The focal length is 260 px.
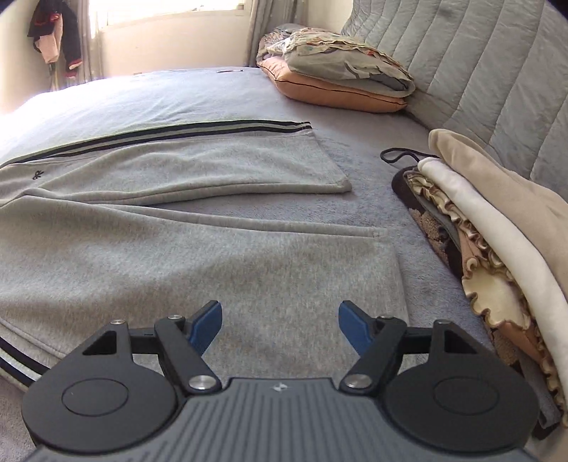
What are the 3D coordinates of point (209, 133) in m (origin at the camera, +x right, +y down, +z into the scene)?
(-0.131, -0.199, 0.445)

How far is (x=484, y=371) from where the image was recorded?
4.8cm

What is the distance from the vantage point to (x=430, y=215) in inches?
11.38

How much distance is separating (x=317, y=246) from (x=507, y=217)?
0.206 metres

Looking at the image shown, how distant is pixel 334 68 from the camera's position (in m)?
0.588

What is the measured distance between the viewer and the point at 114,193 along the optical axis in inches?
11.14

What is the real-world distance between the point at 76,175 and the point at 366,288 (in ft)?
1.440

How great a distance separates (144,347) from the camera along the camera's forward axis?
79 millimetres

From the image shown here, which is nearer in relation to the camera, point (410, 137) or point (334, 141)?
point (334, 141)

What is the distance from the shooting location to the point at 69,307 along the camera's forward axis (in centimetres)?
17.1

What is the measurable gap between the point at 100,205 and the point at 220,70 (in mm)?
1225

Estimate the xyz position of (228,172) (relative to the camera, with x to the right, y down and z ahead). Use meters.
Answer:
(-0.072, -0.093, 0.343)

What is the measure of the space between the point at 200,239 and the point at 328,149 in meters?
0.300

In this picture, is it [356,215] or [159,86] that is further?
[159,86]

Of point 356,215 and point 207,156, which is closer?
point 356,215

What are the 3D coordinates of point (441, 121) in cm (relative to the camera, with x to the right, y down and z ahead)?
(43.4, -32.7, 56.7)

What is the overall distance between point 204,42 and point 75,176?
2.311m

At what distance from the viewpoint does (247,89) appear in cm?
80.0

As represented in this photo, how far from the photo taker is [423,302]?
0.737 ft

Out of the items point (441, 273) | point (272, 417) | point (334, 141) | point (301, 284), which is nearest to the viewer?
point (272, 417)

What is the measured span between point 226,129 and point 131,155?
180mm

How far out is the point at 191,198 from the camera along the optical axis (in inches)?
12.17

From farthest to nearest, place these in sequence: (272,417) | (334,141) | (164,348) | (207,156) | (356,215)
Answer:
(334,141) → (207,156) → (356,215) → (164,348) → (272,417)
